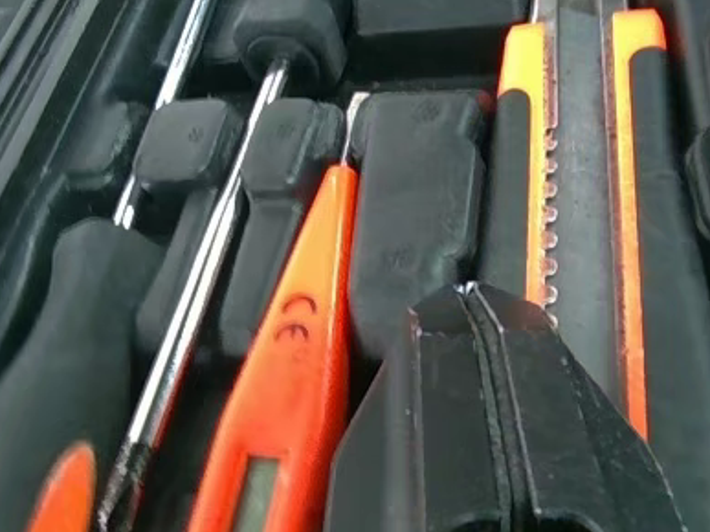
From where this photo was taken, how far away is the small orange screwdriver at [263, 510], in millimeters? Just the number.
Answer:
95
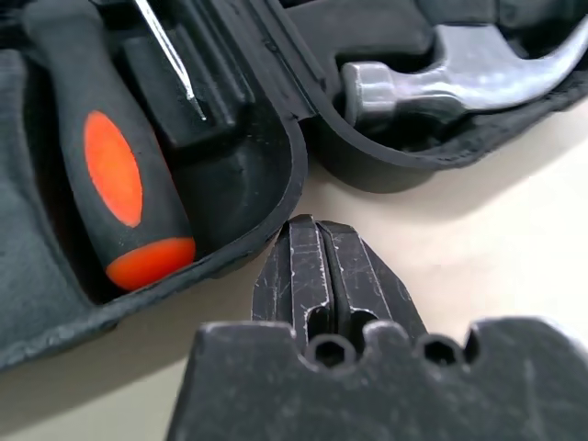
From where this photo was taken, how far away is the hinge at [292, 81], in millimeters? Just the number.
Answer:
116
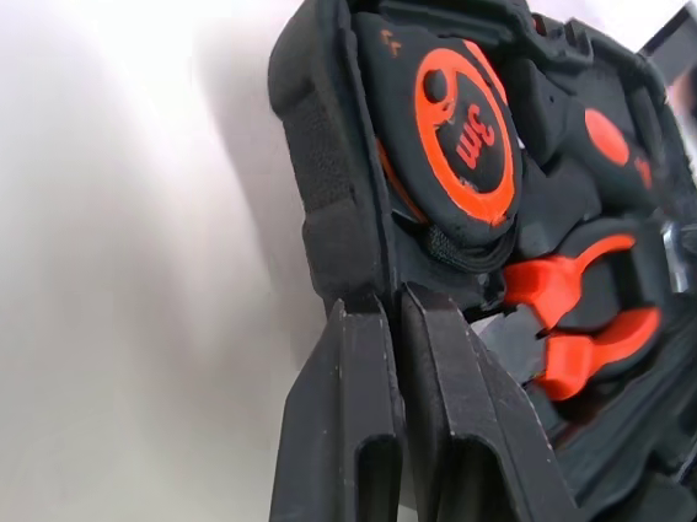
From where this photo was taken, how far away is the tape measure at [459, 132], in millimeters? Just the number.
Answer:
118
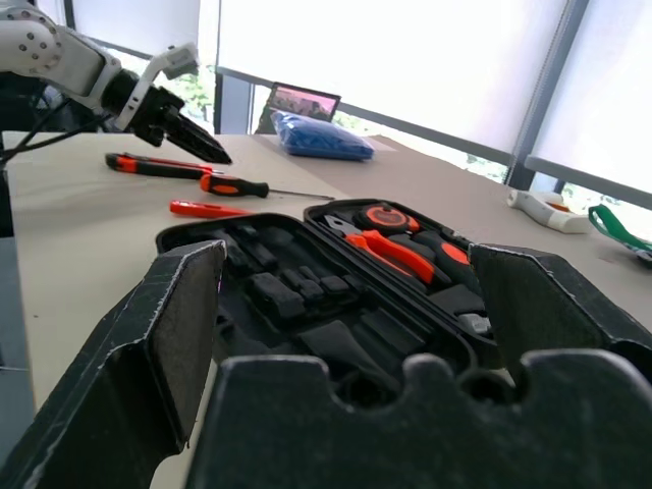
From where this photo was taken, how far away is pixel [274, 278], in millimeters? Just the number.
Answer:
308
